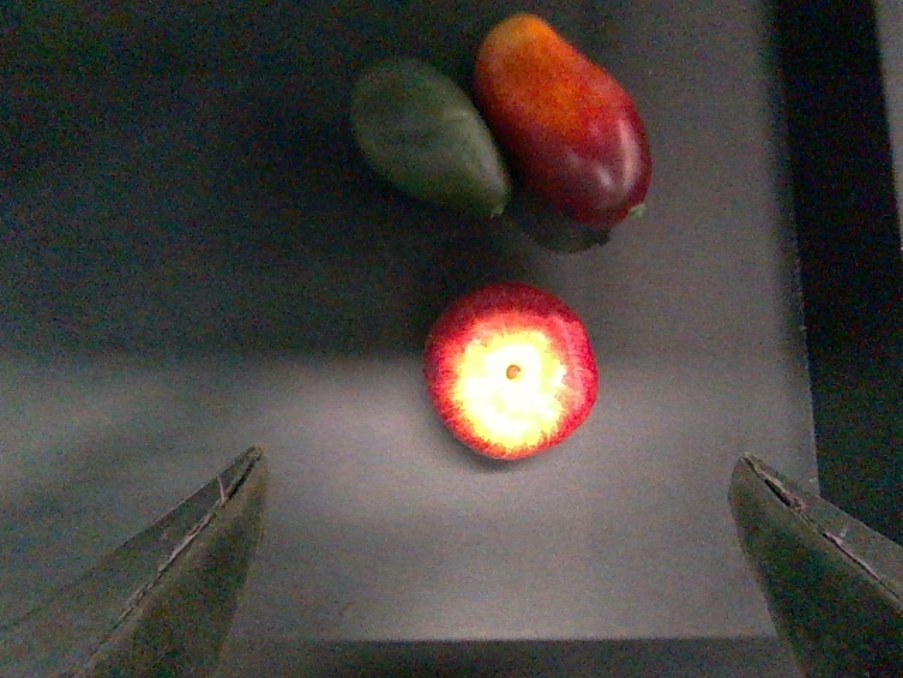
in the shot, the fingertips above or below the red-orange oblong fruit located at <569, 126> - Below.
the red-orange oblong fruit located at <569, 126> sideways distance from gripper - Right 5 cm.
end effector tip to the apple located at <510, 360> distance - 13 cm.
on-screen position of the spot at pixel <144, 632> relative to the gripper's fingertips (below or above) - Below.
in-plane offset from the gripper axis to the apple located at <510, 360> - Right 2 cm, down 5 cm.
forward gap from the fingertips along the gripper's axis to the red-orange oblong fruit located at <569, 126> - 21 cm.
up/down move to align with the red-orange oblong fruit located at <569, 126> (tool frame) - Up 3 cm.
